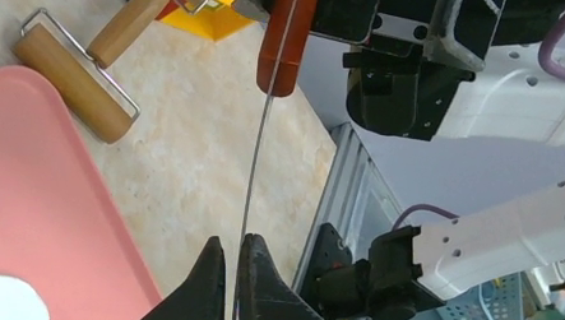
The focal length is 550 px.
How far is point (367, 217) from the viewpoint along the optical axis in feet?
2.758

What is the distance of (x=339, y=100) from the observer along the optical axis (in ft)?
2.833

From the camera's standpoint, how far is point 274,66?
19.6cm

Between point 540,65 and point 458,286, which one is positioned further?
point 458,286

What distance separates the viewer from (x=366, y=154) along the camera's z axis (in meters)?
0.908

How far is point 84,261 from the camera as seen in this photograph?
39.9 centimetres

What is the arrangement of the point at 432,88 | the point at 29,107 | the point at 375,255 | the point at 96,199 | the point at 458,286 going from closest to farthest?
the point at 432,88
the point at 29,107
the point at 96,199
the point at 458,286
the point at 375,255

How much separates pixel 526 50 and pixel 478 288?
0.648 metres

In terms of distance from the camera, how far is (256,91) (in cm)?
68.4

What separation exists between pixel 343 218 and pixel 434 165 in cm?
21.5

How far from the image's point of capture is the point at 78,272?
392 millimetres

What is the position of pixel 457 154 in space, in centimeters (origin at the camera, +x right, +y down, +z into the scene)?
(26.7, -0.7, 87.7)

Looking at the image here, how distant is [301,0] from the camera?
0.645 ft

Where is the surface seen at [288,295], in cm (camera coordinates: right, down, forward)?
(0.1, 2.4, 9.9)

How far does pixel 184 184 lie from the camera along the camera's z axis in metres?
0.522

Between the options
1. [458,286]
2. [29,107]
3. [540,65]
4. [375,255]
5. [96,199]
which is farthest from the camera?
[375,255]

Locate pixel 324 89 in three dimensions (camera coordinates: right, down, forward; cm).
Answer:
(6.2, -10.7, 85.9)

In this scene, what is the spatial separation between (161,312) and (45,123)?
35.5 centimetres

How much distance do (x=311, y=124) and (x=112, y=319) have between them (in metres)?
0.447

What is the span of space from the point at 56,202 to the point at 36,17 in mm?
153

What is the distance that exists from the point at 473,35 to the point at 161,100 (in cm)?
35.6

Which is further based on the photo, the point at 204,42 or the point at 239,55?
the point at 239,55
